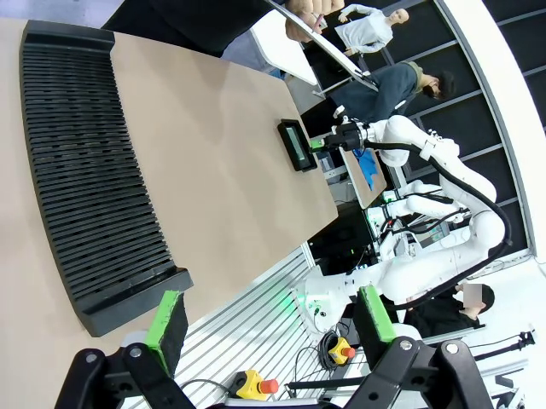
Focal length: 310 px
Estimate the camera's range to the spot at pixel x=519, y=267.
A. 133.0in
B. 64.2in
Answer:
A
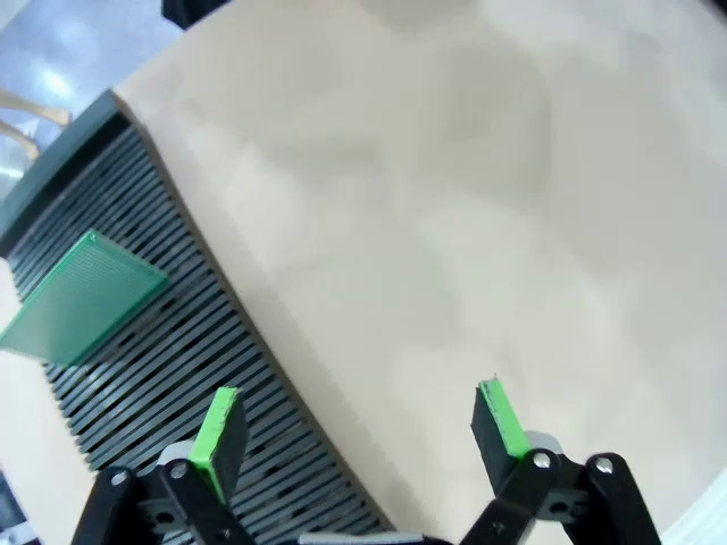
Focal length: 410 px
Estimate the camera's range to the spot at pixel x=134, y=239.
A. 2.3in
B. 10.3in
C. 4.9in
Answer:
B
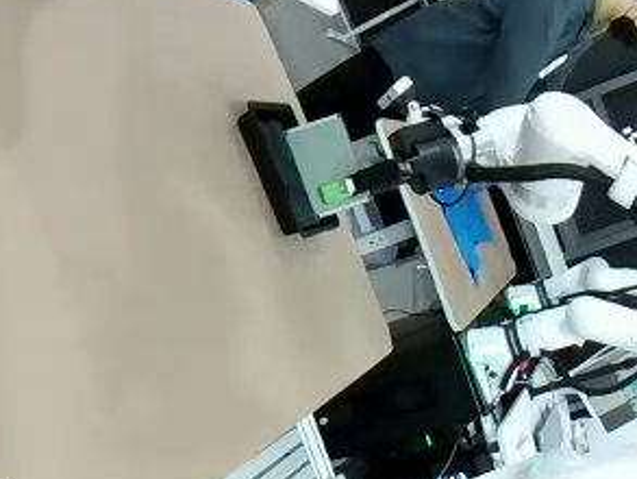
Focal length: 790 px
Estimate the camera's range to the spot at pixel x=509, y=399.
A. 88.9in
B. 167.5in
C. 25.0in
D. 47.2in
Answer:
A
